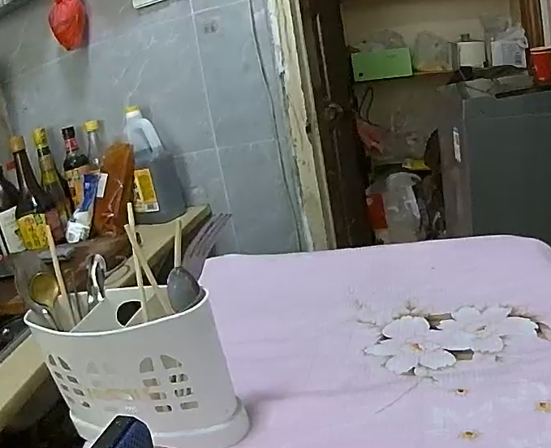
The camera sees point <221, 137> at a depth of 1.05 metres.
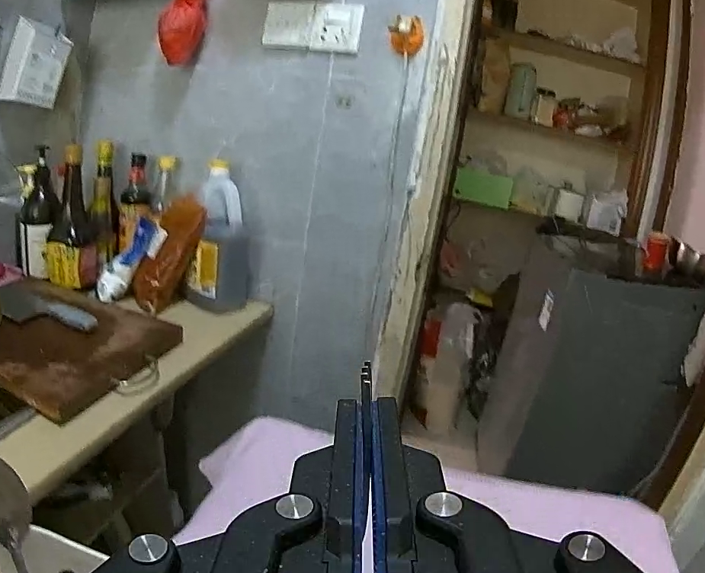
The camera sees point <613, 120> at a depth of 1.73 metres.
